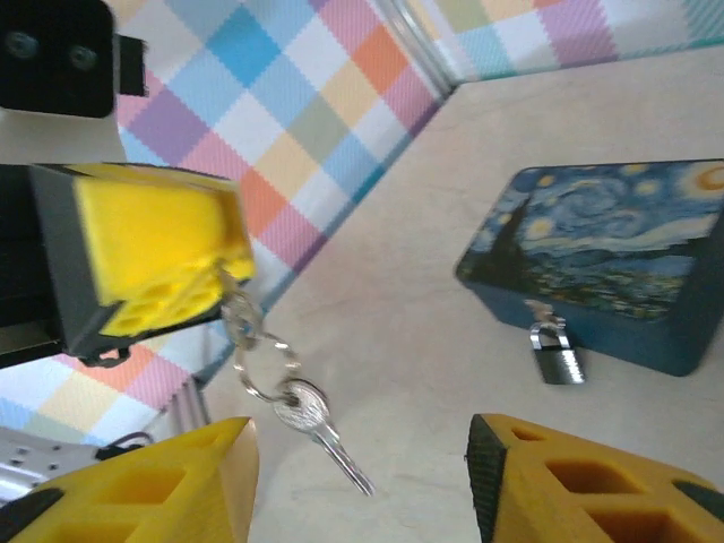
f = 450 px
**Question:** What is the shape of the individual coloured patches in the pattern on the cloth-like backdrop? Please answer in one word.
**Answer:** Square

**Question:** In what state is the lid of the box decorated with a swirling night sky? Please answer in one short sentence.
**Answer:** The lid is shut.

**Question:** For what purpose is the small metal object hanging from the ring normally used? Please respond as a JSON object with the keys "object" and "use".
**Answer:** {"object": "key", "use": "opening or closing a lock"}

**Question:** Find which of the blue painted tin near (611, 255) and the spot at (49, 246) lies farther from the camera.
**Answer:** blue painted tin near (611, 255)

